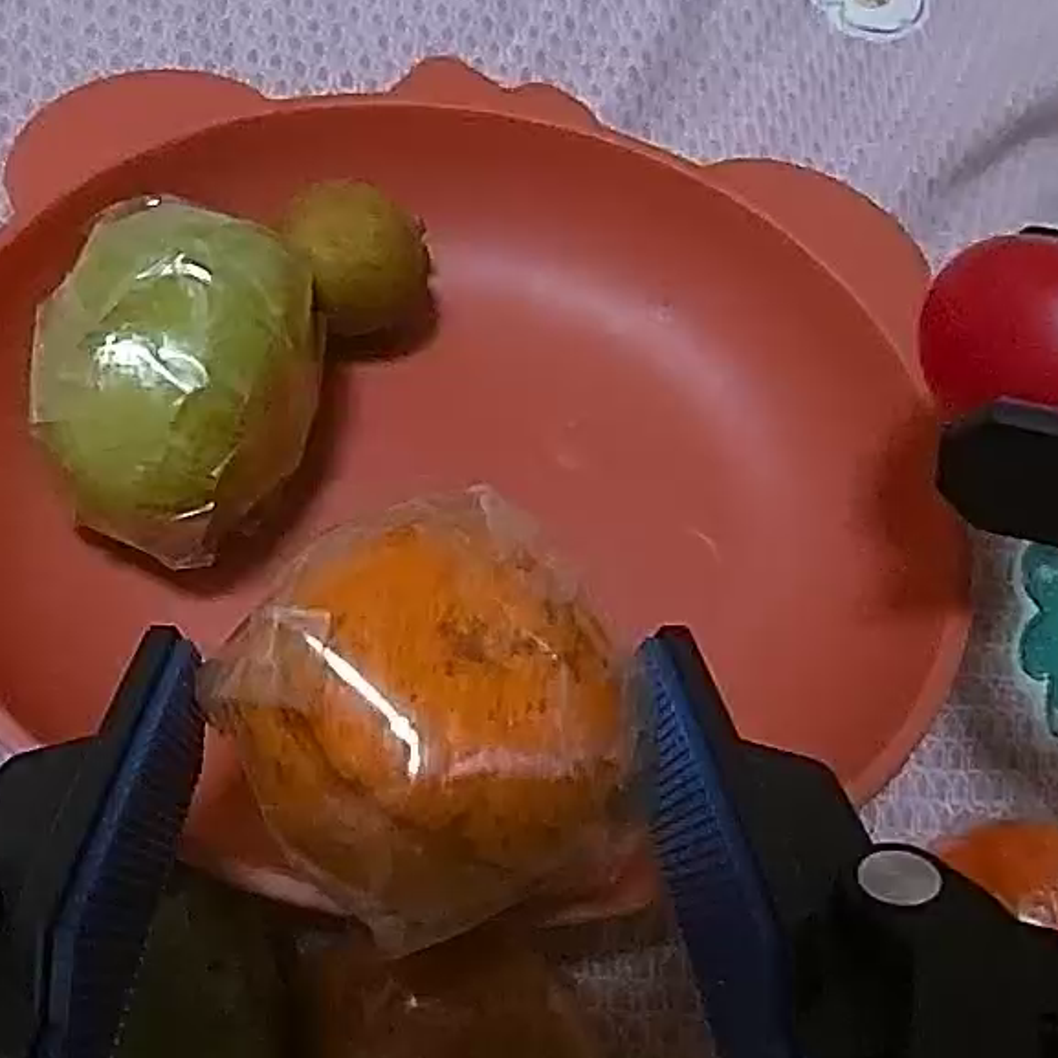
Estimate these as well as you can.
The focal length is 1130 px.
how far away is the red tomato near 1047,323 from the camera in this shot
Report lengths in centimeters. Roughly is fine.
The red tomato near 1047,323 sits about 11 centimeters away.
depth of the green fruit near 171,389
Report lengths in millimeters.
I'd estimate 144 millimeters.
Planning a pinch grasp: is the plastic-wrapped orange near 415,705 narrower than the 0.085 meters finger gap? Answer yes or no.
yes
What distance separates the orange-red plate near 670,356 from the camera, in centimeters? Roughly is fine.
About 19 centimeters from the camera.
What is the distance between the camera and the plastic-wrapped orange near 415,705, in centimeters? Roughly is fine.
I'd say 10 centimeters.
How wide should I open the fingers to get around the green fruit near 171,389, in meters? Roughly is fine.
Somewhere near 0.04 meters.
